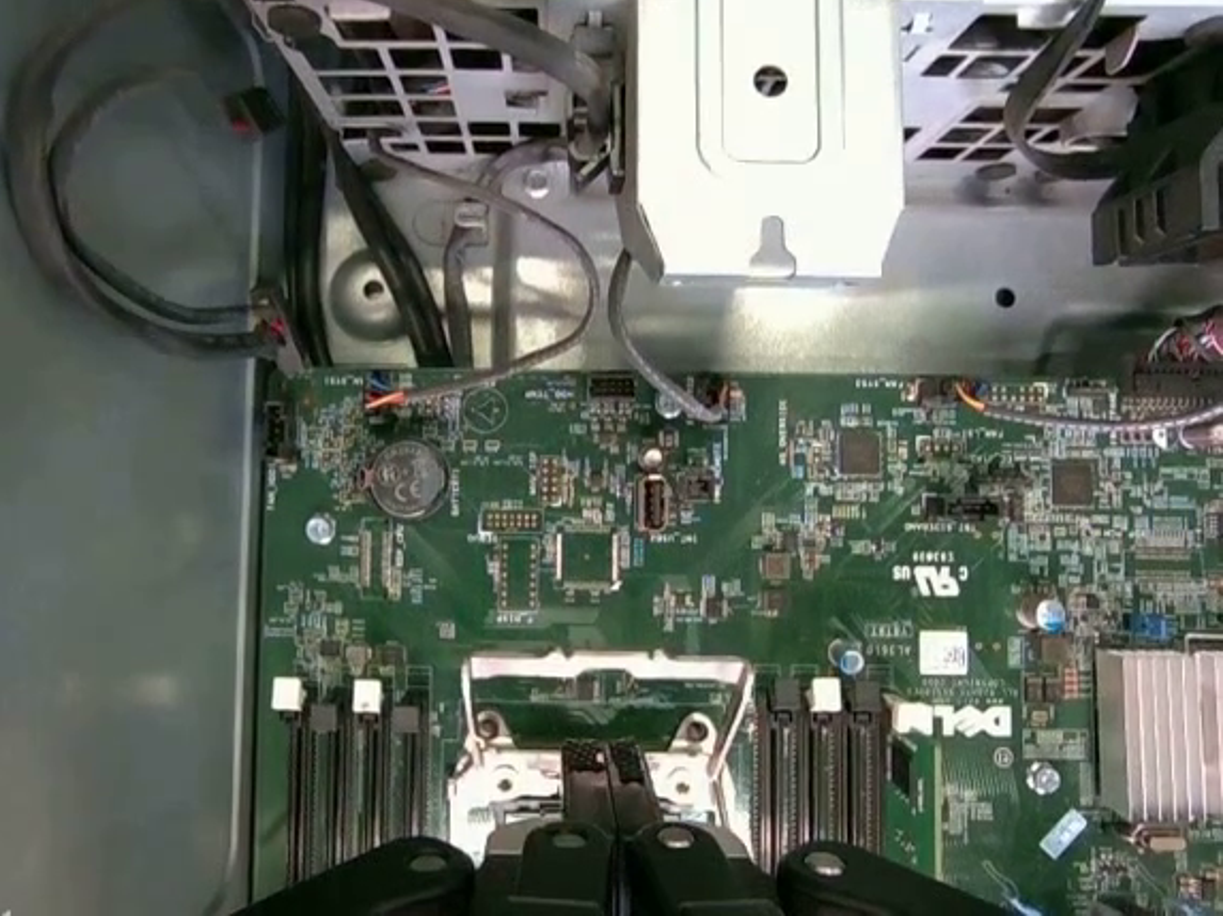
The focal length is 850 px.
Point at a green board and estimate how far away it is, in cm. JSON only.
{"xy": [884, 522], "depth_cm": 22.8}
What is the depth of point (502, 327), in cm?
24.6
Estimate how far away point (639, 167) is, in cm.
15.2
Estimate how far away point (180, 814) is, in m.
0.187
